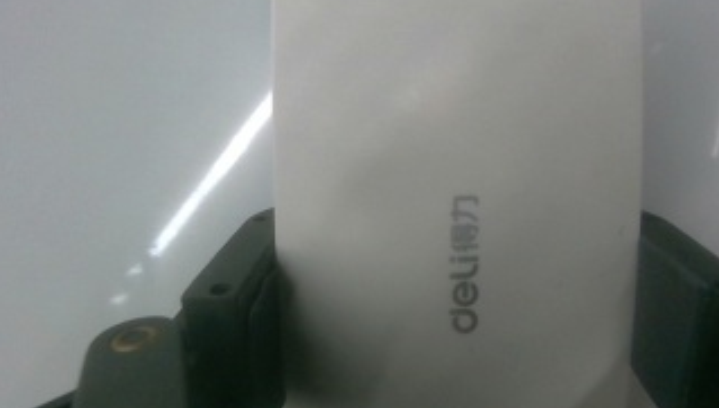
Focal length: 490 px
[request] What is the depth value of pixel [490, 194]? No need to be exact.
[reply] approximately 8cm
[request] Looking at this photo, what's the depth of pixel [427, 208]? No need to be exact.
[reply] approximately 8cm
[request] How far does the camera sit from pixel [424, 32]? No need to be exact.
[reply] approximately 8cm
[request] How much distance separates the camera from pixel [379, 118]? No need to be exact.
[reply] approximately 8cm
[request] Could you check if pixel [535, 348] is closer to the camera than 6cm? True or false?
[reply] false
